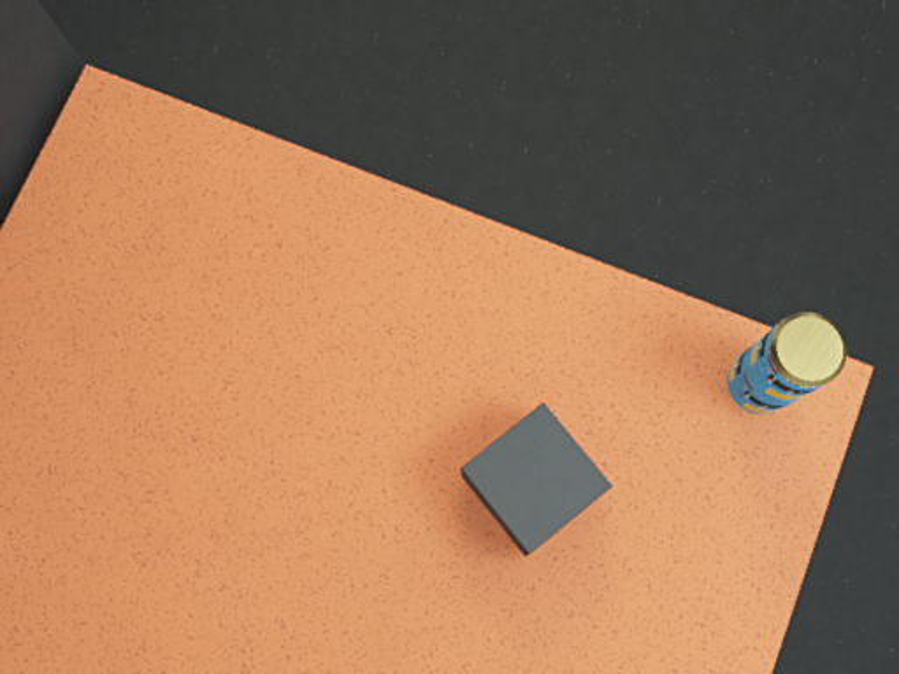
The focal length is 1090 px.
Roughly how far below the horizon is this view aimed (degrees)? 77
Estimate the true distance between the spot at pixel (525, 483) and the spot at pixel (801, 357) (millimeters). 213
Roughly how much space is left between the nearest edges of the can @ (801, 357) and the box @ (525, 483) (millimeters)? 129
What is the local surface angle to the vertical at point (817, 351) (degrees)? 90
